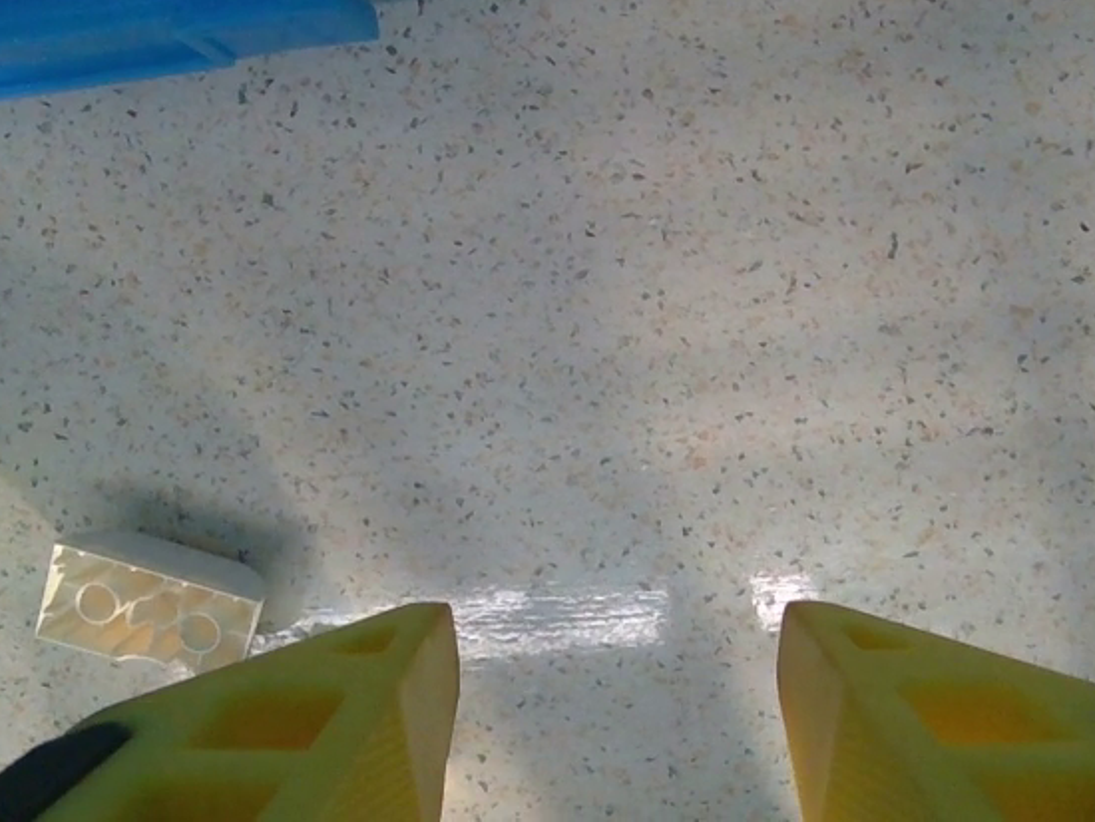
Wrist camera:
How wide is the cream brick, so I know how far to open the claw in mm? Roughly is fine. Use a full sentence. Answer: To fit around the cream brick, the fingers should spread 36 millimeters.
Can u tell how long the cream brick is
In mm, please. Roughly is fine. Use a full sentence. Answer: The true length of the cream brick, not its pixel size, is 65 millimeters.
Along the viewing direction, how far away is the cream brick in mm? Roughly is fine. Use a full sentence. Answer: Looking through the camera, the cream brick is about 232 millimeters away.
